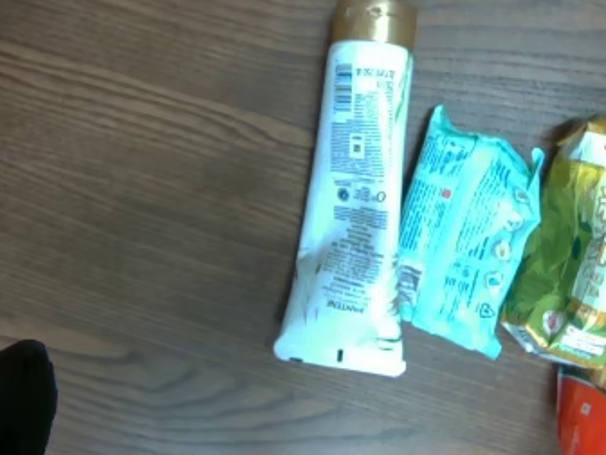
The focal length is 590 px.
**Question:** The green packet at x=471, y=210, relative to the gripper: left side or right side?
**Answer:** right

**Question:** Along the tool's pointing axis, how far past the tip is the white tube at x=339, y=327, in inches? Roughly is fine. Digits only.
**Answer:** 7

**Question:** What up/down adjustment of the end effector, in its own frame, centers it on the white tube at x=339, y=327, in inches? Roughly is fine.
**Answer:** down by 6

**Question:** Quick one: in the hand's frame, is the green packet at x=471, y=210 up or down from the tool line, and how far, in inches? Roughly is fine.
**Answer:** down by 4

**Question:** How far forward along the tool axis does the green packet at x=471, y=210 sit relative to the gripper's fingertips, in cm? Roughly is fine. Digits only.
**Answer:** 22

